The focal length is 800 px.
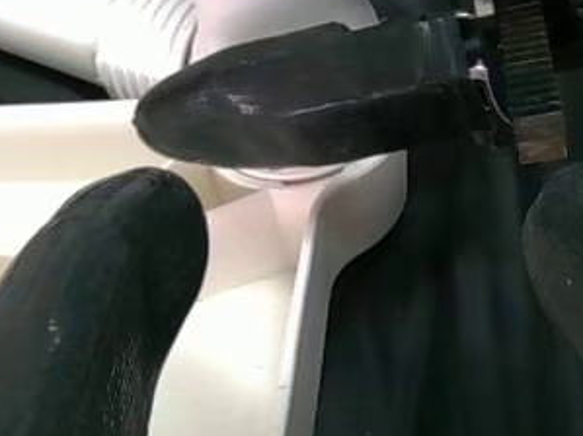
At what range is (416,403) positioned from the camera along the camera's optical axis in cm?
20.1

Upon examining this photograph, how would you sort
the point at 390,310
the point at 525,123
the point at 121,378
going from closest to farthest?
1. the point at 121,378
2. the point at 525,123
3. the point at 390,310

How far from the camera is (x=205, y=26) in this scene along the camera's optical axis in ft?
0.563

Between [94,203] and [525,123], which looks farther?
[525,123]

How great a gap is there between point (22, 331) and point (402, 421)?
0.149 m

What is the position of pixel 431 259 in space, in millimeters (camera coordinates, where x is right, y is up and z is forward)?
(40, -12, 226)

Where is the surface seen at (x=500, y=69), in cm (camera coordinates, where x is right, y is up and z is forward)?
(3.7, 2.7, 13.8)

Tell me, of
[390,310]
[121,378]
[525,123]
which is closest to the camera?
[121,378]

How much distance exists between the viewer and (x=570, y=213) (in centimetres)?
9.0

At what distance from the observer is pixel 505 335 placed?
0.209 m

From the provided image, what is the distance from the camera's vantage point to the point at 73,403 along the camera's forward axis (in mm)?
63

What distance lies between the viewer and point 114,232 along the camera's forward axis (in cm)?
8.0

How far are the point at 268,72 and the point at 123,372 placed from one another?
8.6 centimetres

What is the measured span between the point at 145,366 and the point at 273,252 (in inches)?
4.90

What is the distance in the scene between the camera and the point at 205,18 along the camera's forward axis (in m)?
0.170

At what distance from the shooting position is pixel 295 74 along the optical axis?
14.5cm

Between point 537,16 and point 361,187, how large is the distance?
0.073 m

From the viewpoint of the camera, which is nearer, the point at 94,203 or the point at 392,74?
the point at 94,203

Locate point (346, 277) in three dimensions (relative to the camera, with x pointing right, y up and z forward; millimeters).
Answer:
(16, -17, 229)

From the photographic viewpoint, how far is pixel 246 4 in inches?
6.29

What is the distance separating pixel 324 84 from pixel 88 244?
7.6cm

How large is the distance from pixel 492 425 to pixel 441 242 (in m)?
0.055
